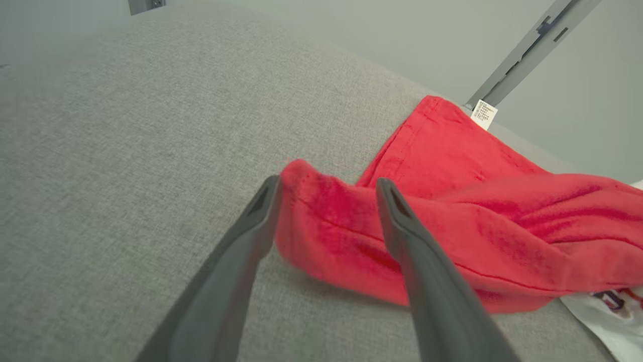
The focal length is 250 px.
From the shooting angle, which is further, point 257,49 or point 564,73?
point 564,73

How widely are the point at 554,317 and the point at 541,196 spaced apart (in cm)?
8.8

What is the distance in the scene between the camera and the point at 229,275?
63 millimetres

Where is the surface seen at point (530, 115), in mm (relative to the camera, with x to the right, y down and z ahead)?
(593, -161, 674)

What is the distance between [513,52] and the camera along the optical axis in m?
0.590

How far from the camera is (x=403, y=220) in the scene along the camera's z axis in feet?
0.269

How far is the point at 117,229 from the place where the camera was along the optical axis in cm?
12.1

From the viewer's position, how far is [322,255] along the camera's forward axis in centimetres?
11.4

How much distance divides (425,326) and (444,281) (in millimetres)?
12

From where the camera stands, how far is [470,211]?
13.9 cm

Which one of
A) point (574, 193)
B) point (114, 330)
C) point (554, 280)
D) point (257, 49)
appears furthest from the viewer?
point (257, 49)

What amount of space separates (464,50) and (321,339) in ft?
2.395

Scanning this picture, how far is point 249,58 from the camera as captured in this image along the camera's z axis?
248mm

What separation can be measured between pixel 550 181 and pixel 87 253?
31.4 centimetres

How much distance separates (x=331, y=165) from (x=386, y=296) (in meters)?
0.097

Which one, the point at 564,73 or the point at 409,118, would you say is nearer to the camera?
the point at 409,118

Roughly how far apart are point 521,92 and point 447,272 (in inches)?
31.79

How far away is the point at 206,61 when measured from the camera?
22.5 centimetres

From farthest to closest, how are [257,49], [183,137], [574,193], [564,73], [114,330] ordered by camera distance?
[564,73]
[257,49]
[574,193]
[183,137]
[114,330]

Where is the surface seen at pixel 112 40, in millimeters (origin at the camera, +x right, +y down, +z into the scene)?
(-190, -119, 213)

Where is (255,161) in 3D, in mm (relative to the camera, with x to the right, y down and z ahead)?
(-45, -8, 168)

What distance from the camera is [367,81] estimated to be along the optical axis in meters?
0.293

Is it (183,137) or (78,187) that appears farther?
(183,137)
